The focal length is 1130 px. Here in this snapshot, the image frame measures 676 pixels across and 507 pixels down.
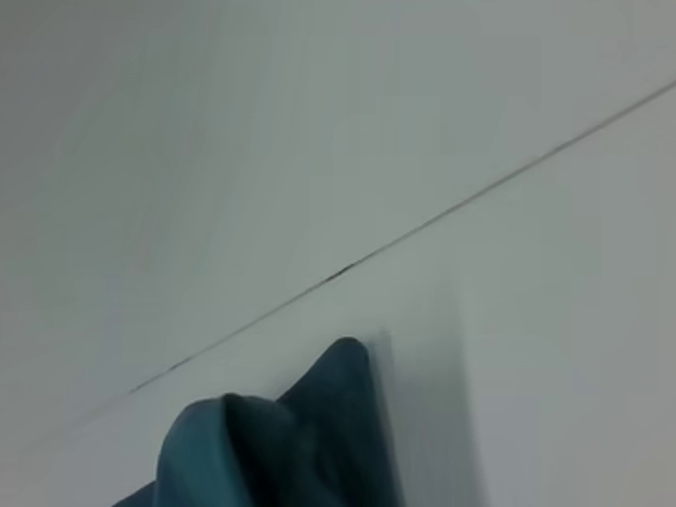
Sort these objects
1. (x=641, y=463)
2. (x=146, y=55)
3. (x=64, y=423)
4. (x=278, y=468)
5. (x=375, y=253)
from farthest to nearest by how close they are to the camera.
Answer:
1. (x=146, y=55)
2. (x=64, y=423)
3. (x=375, y=253)
4. (x=278, y=468)
5. (x=641, y=463)

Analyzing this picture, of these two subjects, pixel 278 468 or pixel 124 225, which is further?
pixel 124 225

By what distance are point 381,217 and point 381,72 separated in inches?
3.33

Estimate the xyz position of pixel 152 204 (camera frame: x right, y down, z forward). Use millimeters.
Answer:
(-107, -28, 652)

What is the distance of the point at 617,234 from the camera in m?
0.402

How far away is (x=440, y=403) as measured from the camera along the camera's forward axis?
42.7 cm

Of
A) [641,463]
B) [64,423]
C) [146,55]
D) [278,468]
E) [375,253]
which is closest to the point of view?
[641,463]

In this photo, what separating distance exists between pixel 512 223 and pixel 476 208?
0.021m

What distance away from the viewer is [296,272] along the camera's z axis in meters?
0.525

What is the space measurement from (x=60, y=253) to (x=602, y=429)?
431 millimetres

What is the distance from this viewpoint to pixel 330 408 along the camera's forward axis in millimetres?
454

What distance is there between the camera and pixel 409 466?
424 mm

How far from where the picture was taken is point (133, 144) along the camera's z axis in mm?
702

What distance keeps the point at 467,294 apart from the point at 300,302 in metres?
0.098

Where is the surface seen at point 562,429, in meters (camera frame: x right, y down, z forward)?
(0.074, 0.058, 0.384)

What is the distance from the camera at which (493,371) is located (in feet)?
1.361

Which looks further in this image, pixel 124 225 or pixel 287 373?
pixel 124 225

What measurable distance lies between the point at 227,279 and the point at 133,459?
0.330 feet

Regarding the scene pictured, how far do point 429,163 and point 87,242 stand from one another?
28.3 centimetres

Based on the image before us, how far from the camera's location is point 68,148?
77.2 centimetres

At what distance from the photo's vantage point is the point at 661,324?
14.74 inches

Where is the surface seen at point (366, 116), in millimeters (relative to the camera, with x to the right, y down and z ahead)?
(13, -65, 536)
